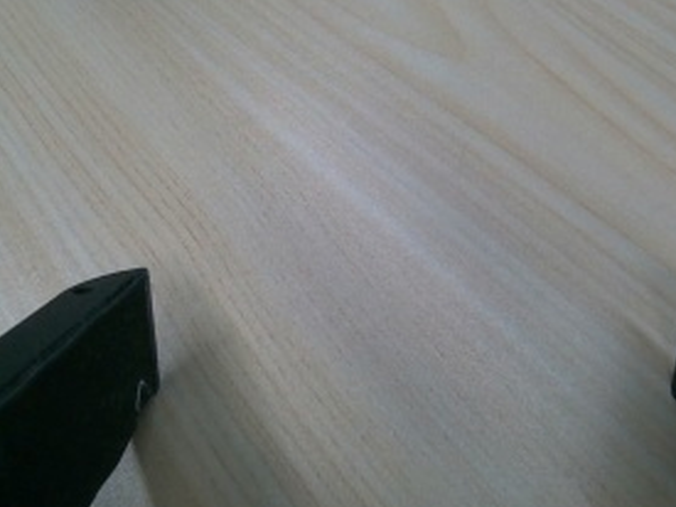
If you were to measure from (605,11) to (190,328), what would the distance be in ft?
0.427

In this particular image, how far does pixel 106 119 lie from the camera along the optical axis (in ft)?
0.418

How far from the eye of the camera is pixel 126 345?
7.4 centimetres

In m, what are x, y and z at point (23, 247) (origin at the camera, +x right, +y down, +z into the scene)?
(-0.065, -0.001, 0.113)

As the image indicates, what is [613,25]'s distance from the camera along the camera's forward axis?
0.440 feet

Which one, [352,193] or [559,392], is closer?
[559,392]

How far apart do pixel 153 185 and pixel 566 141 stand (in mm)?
93

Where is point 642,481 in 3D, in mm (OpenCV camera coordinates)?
(51, 38, 87)

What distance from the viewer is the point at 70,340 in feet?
0.204

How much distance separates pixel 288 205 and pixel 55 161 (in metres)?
0.055

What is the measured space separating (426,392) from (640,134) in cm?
7.8

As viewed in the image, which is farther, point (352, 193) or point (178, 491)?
point (352, 193)

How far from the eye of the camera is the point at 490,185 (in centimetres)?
11.4

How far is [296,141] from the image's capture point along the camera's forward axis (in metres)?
0.122

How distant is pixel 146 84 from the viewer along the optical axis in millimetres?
131

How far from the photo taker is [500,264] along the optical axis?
10.6cm

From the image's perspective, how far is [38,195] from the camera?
11.9cm

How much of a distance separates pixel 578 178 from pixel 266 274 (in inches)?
2.77

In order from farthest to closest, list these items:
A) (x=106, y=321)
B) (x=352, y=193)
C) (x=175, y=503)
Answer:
(x=352, y=193) → (x=175, y=503) → (x=106, y=321)

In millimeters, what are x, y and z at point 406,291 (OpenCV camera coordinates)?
(14, 7, 105)

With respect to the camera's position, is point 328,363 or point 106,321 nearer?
point 106,321

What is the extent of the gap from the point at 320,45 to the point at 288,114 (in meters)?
0.023

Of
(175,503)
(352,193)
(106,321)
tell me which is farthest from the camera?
(352,193)
